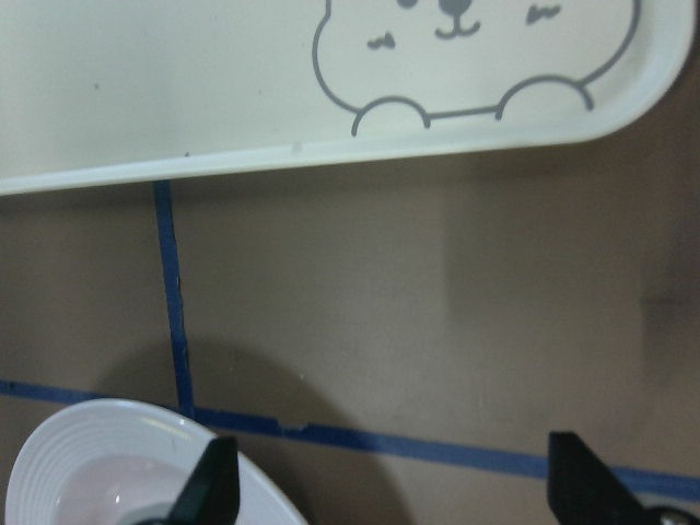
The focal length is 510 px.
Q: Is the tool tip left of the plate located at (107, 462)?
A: No.
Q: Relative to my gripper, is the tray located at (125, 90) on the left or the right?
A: Left.
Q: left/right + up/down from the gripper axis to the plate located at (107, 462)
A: Left 5.4 inches, down 2.2 inches.
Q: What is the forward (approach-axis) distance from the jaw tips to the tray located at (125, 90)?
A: 4.0 inches.
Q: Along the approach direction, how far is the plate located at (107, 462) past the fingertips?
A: 3.6 inches.
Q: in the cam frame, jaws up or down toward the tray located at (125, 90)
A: Up.
